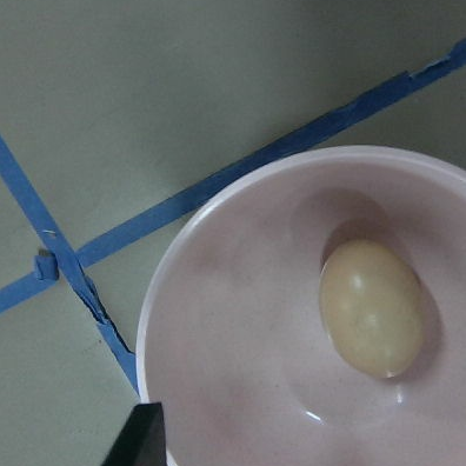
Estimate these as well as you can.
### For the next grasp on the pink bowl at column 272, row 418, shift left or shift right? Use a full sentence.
With respect to the fingers, the pink bowl is located on the left.

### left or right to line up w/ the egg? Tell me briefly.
The egg lies to the gripper's right.

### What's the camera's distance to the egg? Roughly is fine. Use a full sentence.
The distance between the lens and the egg is 0.21 m.

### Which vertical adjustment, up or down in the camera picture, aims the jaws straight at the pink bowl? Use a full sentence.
To be aimed dead at the pink bowl, I should move in my camera view down.

